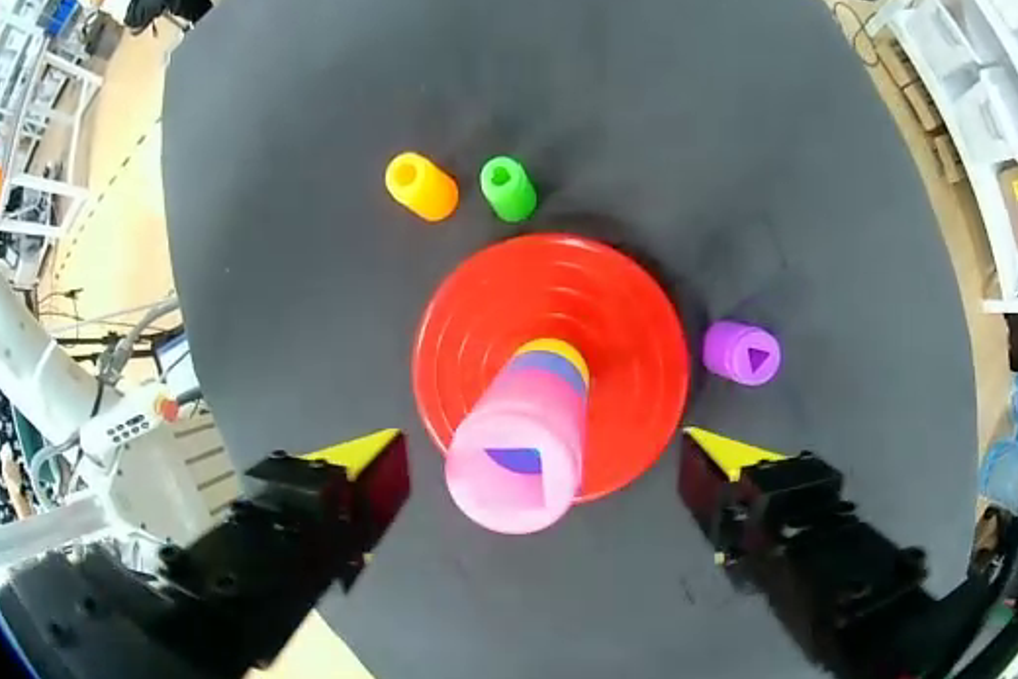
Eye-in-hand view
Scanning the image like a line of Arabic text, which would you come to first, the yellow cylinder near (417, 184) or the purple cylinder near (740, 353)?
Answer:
the purple cylinder
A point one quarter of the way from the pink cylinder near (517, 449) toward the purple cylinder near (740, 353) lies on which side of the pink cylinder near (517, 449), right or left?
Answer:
right
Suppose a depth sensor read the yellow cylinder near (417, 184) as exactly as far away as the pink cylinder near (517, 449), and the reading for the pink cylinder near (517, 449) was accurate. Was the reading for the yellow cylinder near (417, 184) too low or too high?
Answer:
too low
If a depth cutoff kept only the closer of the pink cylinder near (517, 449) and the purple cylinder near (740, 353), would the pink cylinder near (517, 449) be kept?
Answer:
yes
